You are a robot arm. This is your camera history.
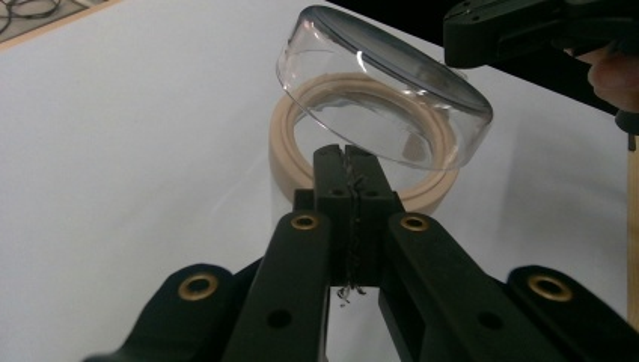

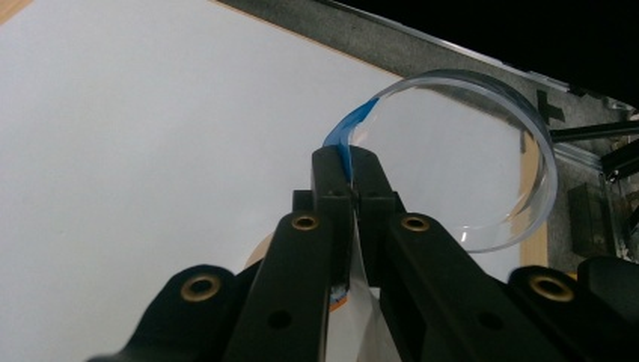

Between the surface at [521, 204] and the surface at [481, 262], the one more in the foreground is the surface at [521, 204].
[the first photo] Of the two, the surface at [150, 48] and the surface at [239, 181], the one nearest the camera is the surface at [239, 181].
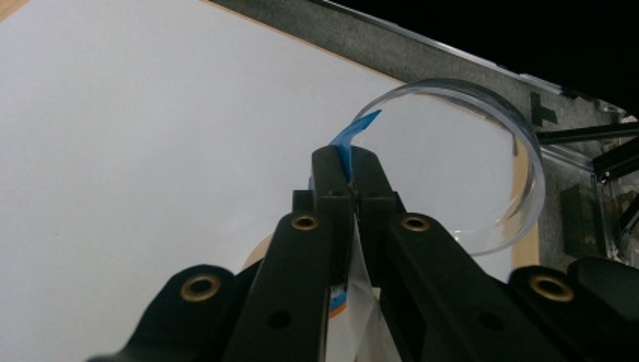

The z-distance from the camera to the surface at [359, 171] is 100 mm.
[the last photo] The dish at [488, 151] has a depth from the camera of 354 mm.
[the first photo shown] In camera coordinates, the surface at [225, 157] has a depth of 239 mm.
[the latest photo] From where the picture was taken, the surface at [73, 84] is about 277 mm away.
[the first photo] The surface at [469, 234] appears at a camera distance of 222 mm.
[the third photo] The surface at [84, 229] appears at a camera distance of 230 mm.
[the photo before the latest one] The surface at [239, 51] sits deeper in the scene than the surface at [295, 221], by 251 mm.
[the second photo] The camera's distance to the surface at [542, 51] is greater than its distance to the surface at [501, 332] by 1181 mm.
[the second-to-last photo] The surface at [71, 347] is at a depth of 198 mm.
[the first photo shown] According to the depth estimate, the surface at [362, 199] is 87 mm from the camera.
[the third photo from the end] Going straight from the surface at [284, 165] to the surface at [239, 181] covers 129 mm.
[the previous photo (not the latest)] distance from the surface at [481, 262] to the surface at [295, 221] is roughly 260 mm
